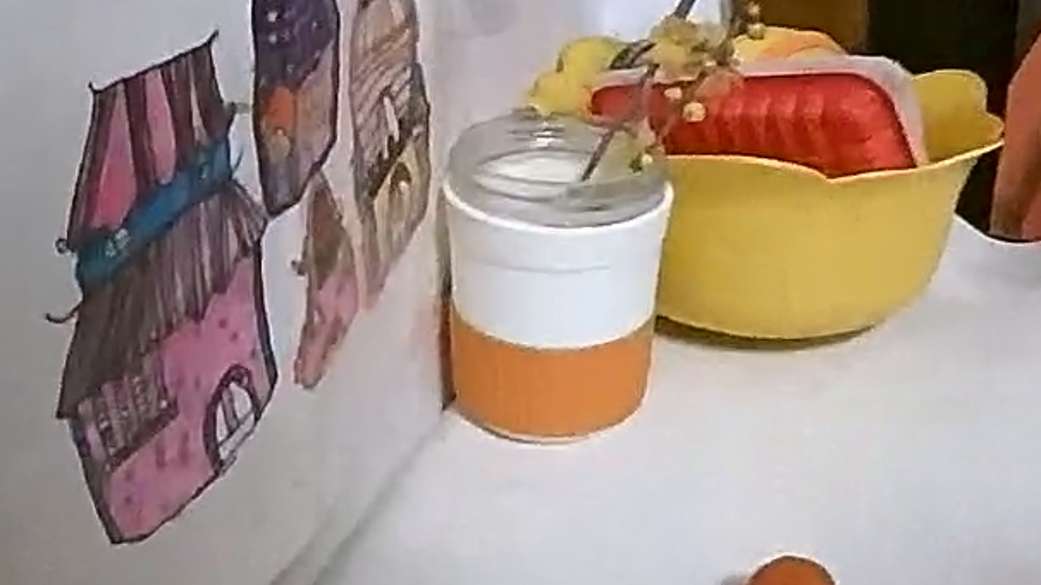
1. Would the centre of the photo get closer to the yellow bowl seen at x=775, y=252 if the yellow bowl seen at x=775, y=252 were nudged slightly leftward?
yes
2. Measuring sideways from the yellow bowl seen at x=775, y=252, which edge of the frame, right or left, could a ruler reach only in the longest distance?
left
